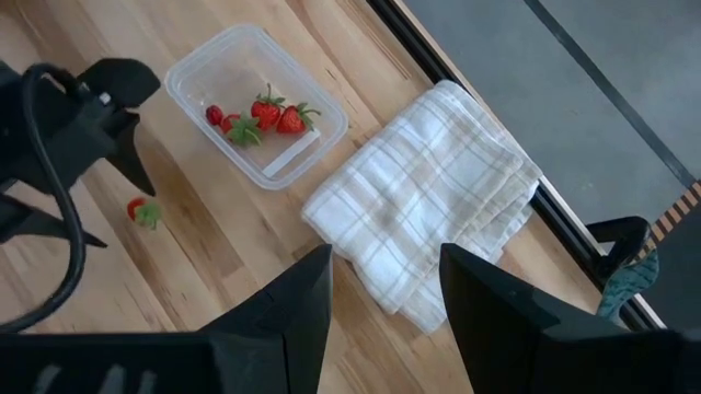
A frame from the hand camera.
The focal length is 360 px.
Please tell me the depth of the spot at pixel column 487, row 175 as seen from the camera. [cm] 40
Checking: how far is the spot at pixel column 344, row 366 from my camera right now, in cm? 37
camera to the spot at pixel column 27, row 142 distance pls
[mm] 202
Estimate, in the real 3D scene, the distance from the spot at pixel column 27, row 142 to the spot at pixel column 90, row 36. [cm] 29
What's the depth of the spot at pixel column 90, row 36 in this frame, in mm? 407
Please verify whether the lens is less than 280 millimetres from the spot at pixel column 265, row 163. No
